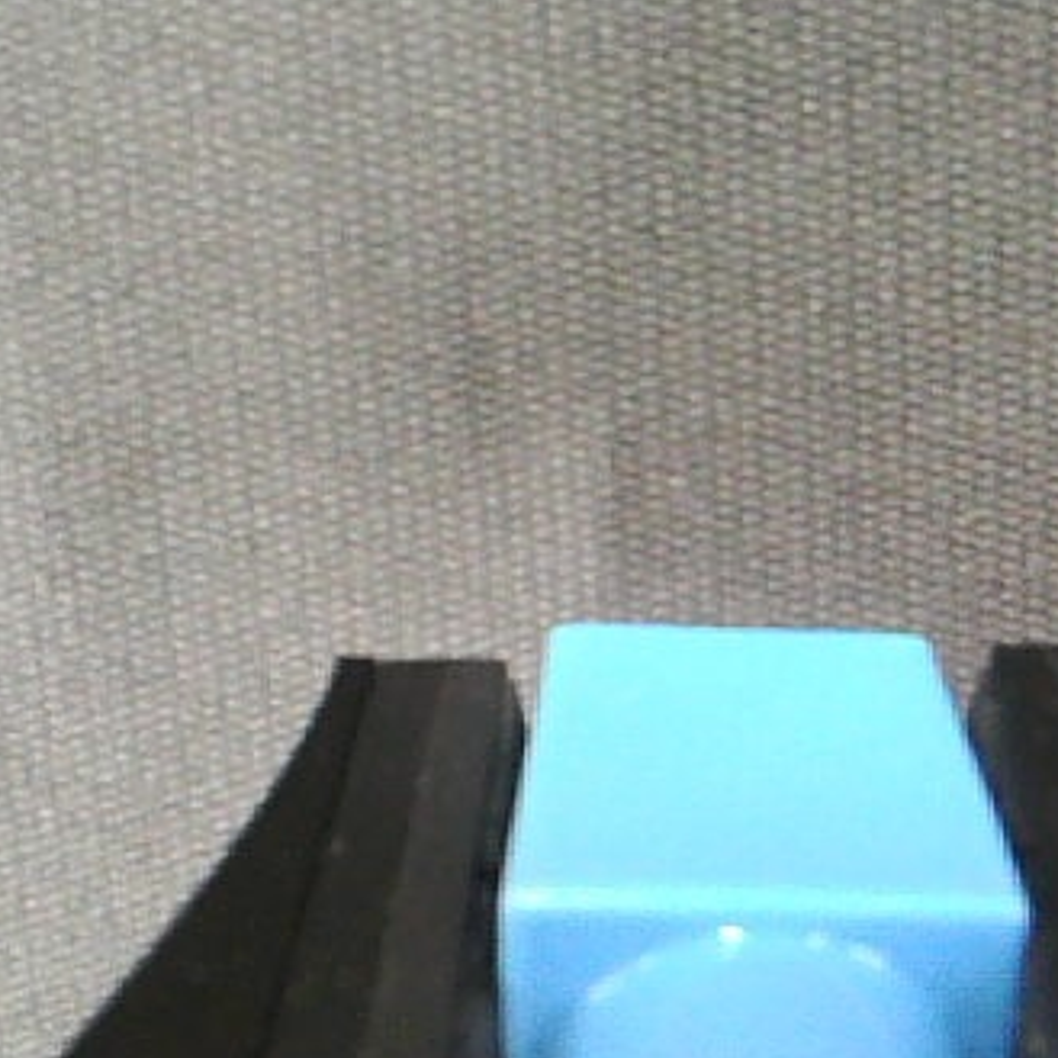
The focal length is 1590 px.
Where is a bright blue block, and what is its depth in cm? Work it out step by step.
Location: (766, 908)
Endpoints: (503, 895), (1024, 895)
Size in pixels = 1024 - 503 = 521 px
Actual size ~ 2.7 cm
Distance = focal length * actual size / size in pixels = 1590 * 2.7 / 521 = 8.2 cm
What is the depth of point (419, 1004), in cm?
7.6
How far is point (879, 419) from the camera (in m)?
0.151
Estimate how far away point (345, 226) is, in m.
0.151
